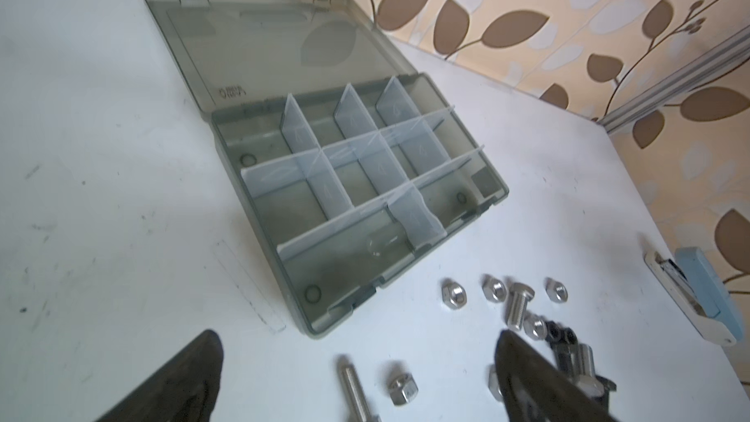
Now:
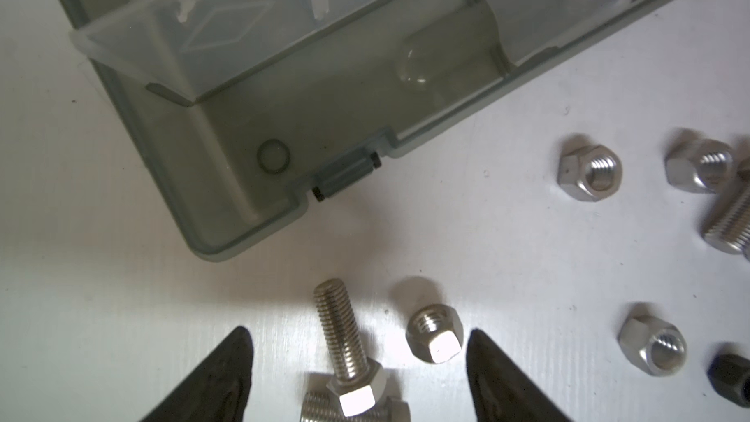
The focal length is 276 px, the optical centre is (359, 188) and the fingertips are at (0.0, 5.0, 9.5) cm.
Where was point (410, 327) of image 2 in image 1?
[390, 388]
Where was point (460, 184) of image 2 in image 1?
[402, 304]
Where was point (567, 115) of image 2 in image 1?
[440, 269]
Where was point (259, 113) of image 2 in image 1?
[306, 270]
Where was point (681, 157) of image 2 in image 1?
[487, 286]
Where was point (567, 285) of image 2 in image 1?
[459, 356]
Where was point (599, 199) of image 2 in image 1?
[460, 308]
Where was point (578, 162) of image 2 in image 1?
[448, 290]
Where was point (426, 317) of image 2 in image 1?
[397, 382]
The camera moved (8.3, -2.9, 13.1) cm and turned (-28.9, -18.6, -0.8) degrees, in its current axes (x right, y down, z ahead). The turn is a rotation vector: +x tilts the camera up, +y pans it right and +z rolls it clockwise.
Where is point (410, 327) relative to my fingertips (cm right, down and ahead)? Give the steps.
Same point in image 1: (390, 388)
Lens distortion: small, but non-square pixels can throw off triangulation
Estimated depth: about 13.0 cm
Right of the camera: about 2.4 cm
Down from the camera: about 6.2 cm
From the fingertips = (right, down, depth) - fingertips = (2.4, 6.2, 13.0) - (0.0, 5.0, 9.5) = (2.4, 1.2, 3.5) cm
Is that point where the fingertips would close? no
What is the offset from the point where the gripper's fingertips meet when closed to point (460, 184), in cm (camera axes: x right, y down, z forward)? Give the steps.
Same point in image 1: (402, 304)
Lens distortion: small
Without the rotation = (402, 304) rotated by (28.9, 18.6, 0.8) degrees = (496, 163)
Shift in x = 496 - 460 = 36 px
Pixels from centre = 496 - 359 = 137 px
Depth = (focal length * move right - pixels from centre * move ahead) / shift = (276 * 8.3 - 137 * 13.1) / 36 = (2290.8 - 1794.7) / 36 = 496.1 / 36 = 13.8 cm
Right of the camera = (x - centre x) * depth / focal length = (460 - 359) * 13.8 / 276 = 5.1 cm
Down from the camera = (y - centre y) * depth / focal length = (184 - 188) * 13.8 / 276 = -0.2 cm
From the fingertips = (right, down, depth) - fingertips = (5.1, -0.2, 13.8) - (0.0, 5.0, 9.5) = (5.1, -5.2, 4.3) cm
Is that point where the fingertips would close? no
